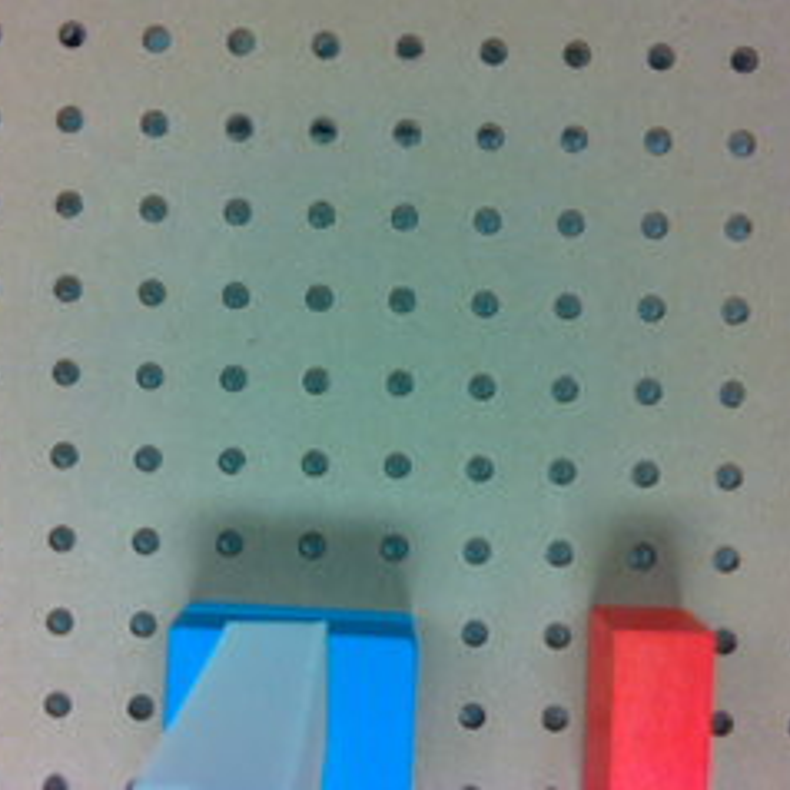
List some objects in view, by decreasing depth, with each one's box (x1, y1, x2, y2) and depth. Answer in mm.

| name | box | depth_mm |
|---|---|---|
| blue block | [163, 604, 418, 790] | 284 |
| red block | [584, 607, 714, 790] | 284 |

